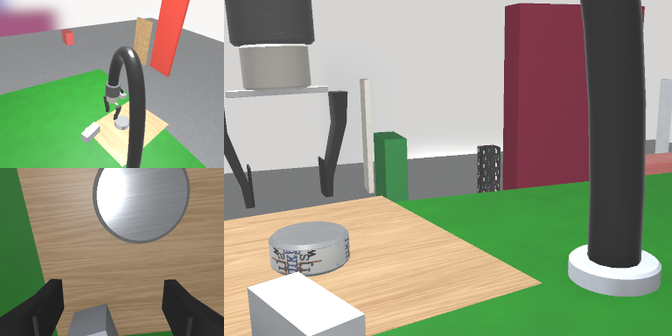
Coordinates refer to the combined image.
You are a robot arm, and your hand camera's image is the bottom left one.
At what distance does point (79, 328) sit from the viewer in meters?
0.190

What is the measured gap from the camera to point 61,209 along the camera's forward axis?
0.182 metres

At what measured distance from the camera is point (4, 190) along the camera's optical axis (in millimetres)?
175

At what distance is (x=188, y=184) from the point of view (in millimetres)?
145

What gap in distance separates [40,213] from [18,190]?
0.030 m

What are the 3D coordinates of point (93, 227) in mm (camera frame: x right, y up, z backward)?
(-21, 27, -188)

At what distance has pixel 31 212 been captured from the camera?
0.182 metres

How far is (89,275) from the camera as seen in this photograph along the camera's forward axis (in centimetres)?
20.5

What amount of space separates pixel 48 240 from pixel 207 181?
180mm

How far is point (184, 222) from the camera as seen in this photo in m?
0.187

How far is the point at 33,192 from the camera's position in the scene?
0.176 meters

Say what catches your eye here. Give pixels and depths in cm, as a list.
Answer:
- can (141, 193): 14.4 cm
- block (93, 333): 17.5 cm

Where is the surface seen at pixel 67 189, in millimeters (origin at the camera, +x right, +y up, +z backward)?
(-45, 64, -176)

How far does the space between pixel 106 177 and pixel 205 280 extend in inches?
6.62

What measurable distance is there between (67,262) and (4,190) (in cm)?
9.7
